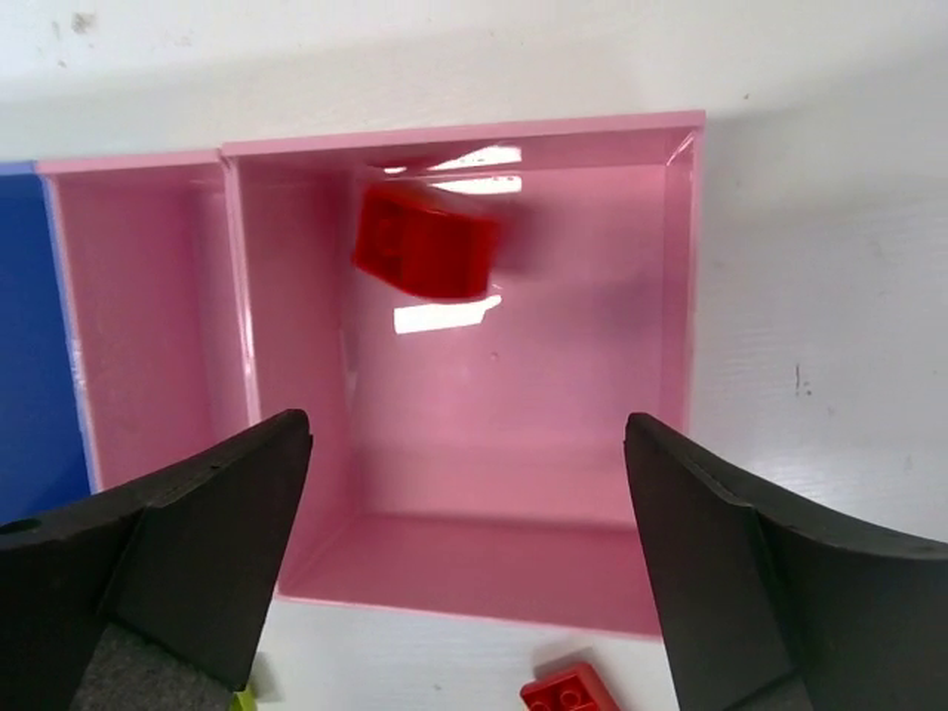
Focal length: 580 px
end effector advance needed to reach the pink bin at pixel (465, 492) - 4.3cm
